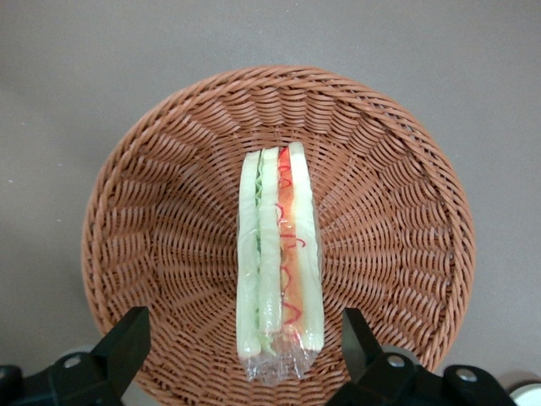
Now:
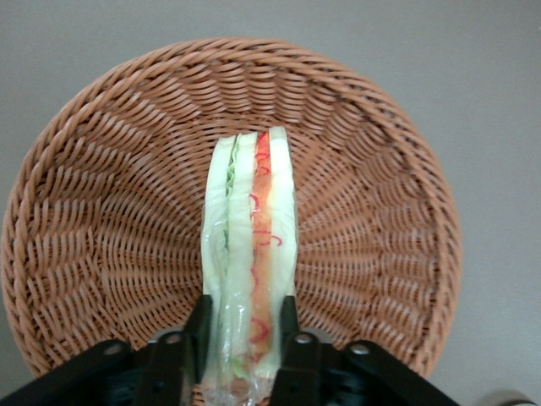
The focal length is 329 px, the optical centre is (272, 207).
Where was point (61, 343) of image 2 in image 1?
hidden
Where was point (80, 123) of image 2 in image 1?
[142, 144]
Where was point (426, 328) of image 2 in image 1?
[442, 316]
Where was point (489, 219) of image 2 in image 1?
[504, 216]
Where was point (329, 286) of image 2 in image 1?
[355, 278]
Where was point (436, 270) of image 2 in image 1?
[452, 265]
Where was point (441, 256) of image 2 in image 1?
[456, 253]
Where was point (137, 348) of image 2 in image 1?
[189, 330]
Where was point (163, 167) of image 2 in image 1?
[208, 176]
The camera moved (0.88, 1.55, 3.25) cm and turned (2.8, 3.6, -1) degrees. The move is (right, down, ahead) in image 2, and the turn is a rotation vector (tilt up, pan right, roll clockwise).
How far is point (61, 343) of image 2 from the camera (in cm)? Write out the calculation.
Match in image 1: hidden, so can't triangulate
Depth by eye ≈ 22.4 cm
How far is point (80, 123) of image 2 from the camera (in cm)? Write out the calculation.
Match in image 1: (142, 144)
Lens distortion: small
Without the rotation = (142, 144) rotated by (-2.8, -3.6, 1) degrees = (120, 157)
Disparity in x = 120 - 80 = 40 px
Pixels from centre = 120 - 272 = -152 px
Depth = (focal length · move right - pixels from centre · move ahead) / disparity = (329 · 0.88 - (-152) · 3.25) / 40 = (289.52 - (-494)) / 40 = 783.52 / 40 = 19.6 cm
